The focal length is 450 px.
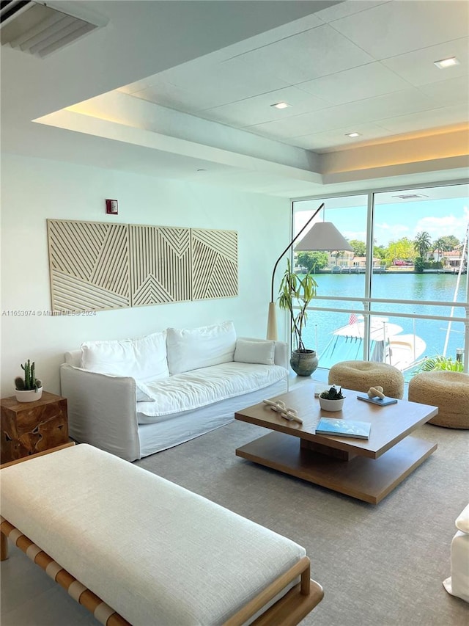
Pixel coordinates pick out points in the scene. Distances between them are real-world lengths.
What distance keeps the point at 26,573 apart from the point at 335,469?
1955mm

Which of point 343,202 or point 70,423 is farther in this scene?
point 343,202

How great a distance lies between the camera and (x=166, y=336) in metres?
4.59

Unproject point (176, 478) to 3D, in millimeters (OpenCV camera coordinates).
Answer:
(-403, 1155, 3174)

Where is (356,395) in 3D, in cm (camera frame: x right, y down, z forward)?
(102, 69, 380)

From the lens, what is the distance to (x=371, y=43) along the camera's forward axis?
2584 mm

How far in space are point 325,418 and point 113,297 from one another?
226 cm

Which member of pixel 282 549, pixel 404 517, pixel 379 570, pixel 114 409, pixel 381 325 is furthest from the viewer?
pixel 381 325

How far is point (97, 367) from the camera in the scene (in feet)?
12.3

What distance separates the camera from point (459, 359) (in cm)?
520

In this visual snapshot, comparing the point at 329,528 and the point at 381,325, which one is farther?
the point at 381,325

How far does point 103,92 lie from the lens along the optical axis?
226cm

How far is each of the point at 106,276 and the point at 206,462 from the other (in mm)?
1938

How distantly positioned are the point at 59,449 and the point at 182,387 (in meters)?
1.31

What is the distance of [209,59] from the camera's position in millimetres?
2744

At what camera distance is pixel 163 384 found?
159 inches

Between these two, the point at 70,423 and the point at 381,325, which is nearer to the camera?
the point at 70,423

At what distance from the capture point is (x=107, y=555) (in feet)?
5.61

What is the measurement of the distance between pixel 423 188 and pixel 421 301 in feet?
4.36

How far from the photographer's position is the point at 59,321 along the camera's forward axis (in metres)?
3.90

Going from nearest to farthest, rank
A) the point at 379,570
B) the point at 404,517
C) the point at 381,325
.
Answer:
the point at 379,570 < the point at 404,517 < the point at 381,325

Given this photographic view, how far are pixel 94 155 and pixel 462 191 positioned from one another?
394 centimetres

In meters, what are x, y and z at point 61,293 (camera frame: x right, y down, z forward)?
(-1.49, -0.16, 3.90)
